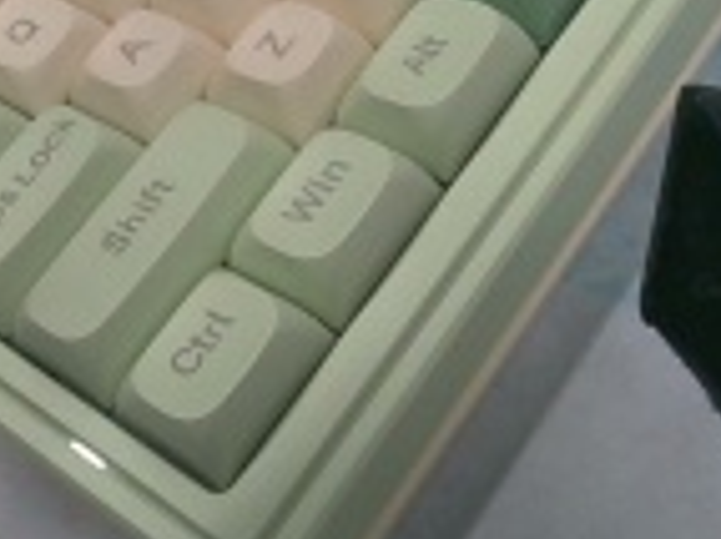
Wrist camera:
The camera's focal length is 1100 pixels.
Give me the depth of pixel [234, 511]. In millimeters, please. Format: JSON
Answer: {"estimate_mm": 123}
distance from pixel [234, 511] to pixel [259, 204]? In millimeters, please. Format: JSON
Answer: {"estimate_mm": 39}
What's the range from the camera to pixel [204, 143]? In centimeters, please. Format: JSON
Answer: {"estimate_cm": 13.9}
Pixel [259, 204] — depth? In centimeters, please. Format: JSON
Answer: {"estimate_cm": 14.0}
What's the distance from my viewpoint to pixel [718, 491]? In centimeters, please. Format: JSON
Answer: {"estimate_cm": 13.6}
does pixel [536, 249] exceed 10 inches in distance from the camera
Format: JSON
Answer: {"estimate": false}
